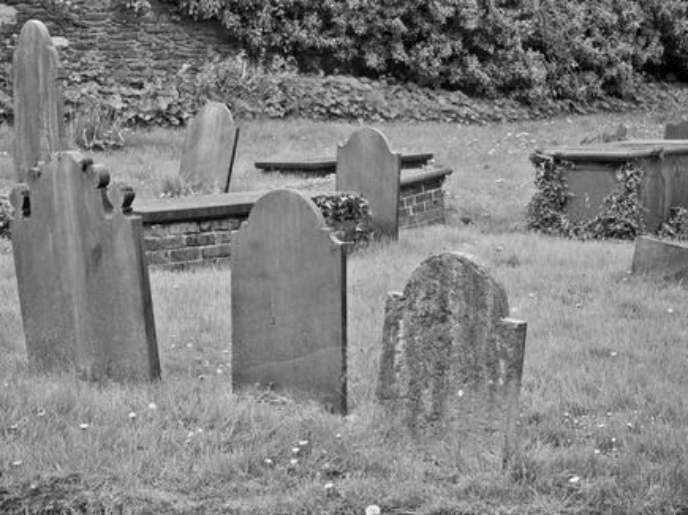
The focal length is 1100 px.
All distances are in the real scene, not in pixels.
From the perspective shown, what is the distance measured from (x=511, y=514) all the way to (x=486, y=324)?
890mm

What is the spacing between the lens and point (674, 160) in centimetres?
1230

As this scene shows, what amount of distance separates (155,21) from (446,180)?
807 cm

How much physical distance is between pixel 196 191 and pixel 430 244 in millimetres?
2883

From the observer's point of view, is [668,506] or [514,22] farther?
[514,22]

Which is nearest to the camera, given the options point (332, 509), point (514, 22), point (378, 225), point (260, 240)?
point (332, 509)

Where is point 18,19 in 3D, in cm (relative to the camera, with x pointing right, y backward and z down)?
(-566, -1906, -414)

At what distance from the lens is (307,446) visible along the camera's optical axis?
540 cm

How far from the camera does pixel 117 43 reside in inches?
794

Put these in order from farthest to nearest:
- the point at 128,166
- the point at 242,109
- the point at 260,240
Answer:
the point at 242,109
the point at 128,166
the point at 260,240

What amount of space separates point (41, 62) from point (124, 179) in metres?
2.61

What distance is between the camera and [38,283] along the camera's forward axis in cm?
665

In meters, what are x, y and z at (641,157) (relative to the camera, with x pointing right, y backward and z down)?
(3.14, -11.70, -1.06)

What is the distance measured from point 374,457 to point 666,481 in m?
1.35

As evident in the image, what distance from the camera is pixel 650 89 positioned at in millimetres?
27901

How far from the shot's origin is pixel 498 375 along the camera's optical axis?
17.1 ft

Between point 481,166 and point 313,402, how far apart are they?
10810 mm

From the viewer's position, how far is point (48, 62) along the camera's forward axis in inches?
441

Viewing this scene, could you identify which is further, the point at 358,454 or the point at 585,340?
the point at 585,340

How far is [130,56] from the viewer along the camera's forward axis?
20.3m

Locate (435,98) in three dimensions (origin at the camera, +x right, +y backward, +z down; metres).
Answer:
(1.89, -22.74, -3.27)

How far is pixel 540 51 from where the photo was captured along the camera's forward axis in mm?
25525

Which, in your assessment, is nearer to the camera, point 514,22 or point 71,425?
point 71,425
